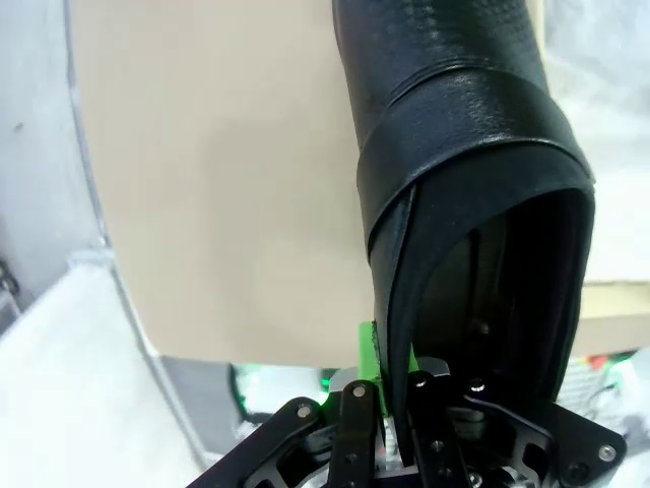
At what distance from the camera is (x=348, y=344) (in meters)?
0.47

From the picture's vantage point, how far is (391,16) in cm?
10.1

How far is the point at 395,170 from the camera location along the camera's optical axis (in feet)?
0.29

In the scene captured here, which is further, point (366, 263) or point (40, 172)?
point (40, 172)

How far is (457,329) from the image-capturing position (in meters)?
0.16

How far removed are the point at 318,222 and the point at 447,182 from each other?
31.6cm

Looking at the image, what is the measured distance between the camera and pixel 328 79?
0.32 meters

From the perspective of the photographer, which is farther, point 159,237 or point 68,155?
point 68,155

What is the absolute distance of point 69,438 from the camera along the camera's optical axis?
1.08 m

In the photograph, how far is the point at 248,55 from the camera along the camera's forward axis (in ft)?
1.03

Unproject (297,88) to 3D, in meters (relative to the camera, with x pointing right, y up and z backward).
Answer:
(-0.034, 0.167, -0.327)

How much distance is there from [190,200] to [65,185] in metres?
1.49

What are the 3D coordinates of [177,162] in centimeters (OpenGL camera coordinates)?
(-17.3, 11.1, -37.4)

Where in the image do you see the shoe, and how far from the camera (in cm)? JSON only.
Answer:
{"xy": [456, 154], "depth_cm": 7.9}

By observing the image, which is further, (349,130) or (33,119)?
(33,119)

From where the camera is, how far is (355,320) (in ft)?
1.48

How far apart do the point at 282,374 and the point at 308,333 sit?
0.507 ft

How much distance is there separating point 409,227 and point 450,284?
0.255ft
